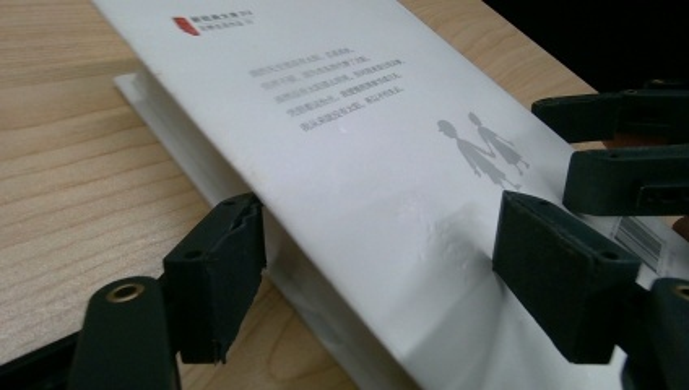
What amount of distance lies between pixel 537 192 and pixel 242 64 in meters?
0.11

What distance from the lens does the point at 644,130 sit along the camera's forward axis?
0.17 meters

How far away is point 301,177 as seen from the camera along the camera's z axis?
8.9cm

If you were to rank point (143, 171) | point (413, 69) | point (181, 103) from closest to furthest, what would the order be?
1. point (181, 103)
2. point (143, 171)
3. point (413, 69)

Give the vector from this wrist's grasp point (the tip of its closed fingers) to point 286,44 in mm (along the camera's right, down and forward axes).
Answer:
(-30, -61, 10)

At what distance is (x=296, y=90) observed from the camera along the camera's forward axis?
107 millimetres

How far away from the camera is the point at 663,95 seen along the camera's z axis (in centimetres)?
16.5

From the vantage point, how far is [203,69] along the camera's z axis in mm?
99

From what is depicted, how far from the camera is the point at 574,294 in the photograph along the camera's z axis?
6.6 cm

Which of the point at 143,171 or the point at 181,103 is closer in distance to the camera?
the point at 181,103

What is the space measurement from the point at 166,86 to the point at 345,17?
9.9 centimetres

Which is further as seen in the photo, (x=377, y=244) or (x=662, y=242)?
(x=662, y=242)

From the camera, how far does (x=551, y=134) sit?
16.8cm

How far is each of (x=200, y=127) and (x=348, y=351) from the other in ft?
0.23

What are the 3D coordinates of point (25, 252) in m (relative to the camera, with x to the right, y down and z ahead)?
(-0.087, 0.015, 0.095)

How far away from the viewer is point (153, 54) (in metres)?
0.10

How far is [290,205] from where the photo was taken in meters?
0.08

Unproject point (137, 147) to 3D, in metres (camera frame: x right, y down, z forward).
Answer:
(-0.075, -0.018, 0.126)

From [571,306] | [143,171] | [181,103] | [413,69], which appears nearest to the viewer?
[571,306]

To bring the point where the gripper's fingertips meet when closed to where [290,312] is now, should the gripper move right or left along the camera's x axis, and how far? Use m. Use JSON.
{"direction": "left", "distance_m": 0.027}

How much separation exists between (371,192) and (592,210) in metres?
0.08

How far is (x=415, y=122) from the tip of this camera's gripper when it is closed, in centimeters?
3.8

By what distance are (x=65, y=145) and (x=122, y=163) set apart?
0.02 m

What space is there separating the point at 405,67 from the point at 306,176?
8.8 centimetres

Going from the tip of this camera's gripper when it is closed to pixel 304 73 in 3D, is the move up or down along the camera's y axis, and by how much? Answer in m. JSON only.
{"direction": "up", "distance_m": 0.047}

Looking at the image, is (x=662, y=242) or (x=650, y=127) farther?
(x=650, y=127)

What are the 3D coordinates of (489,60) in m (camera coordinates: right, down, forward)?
(0.121, -0.113, 0.295)
